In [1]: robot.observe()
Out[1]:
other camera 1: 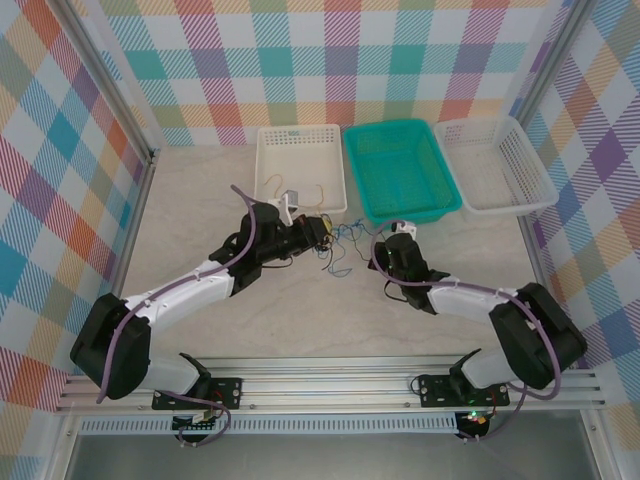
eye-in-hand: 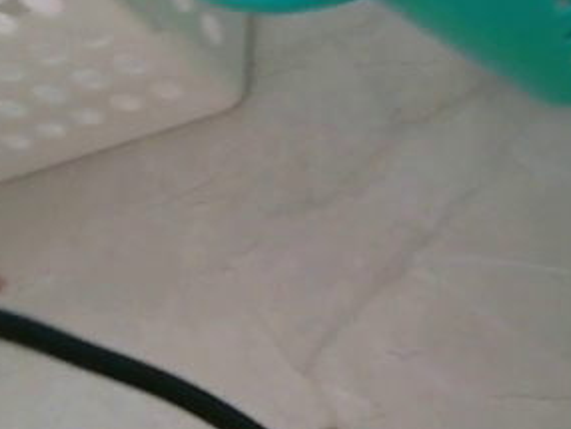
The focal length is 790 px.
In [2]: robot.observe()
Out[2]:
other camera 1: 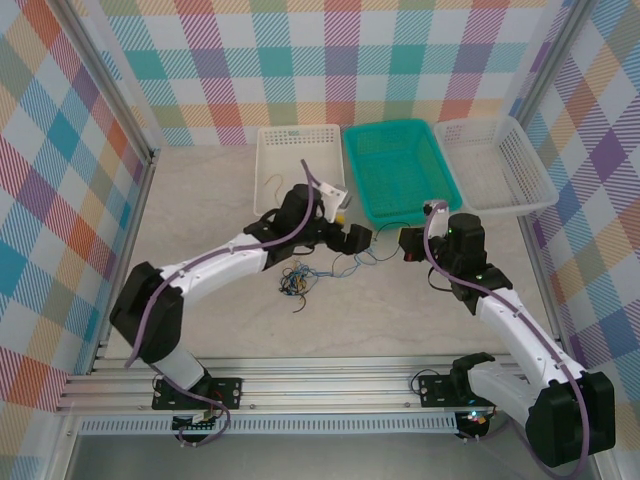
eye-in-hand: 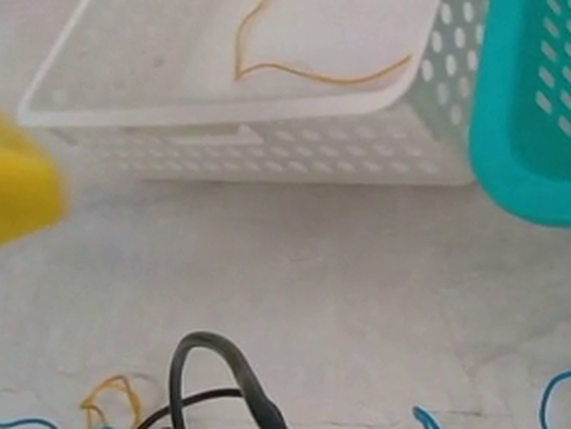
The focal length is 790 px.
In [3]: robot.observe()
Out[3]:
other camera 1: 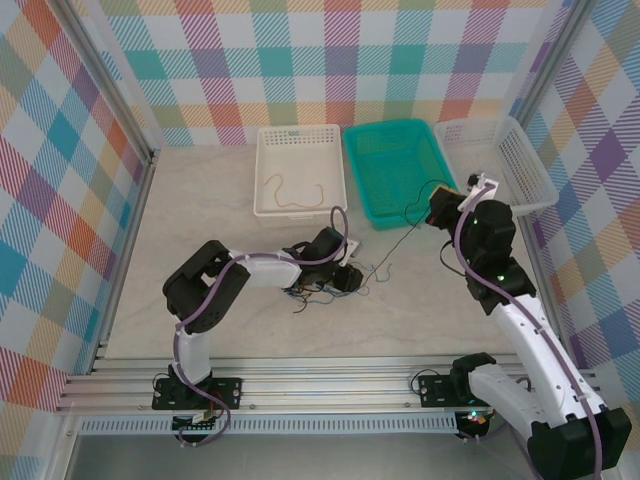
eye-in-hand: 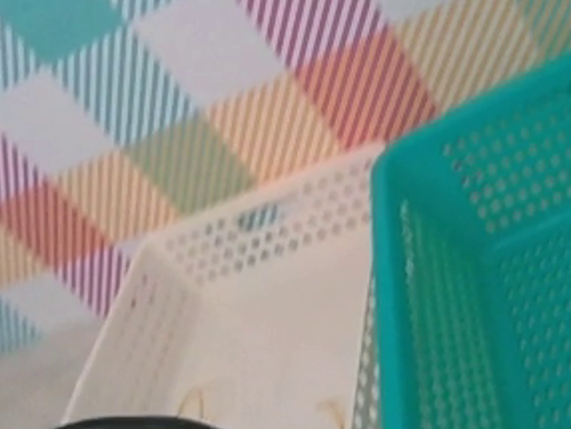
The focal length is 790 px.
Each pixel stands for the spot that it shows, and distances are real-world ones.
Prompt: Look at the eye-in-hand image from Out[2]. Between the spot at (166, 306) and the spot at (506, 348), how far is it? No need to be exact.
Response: Just about 19 cm.

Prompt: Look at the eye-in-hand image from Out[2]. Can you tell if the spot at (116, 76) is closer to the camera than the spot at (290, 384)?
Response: Nope

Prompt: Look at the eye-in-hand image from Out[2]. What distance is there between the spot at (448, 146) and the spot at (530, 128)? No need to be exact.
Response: Just about 9 cm.

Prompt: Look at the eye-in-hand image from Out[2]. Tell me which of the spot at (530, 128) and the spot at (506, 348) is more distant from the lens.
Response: That's the spot at (506, 348).

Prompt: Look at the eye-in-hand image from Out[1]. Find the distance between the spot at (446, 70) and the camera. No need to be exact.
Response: The depth is 21 cm.

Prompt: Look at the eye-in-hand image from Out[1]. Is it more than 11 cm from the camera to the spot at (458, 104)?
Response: Yep

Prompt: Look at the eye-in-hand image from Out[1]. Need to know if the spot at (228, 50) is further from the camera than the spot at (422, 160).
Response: Yep

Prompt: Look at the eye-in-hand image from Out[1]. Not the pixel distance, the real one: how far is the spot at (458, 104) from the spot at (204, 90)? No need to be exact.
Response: Around 8 cm.

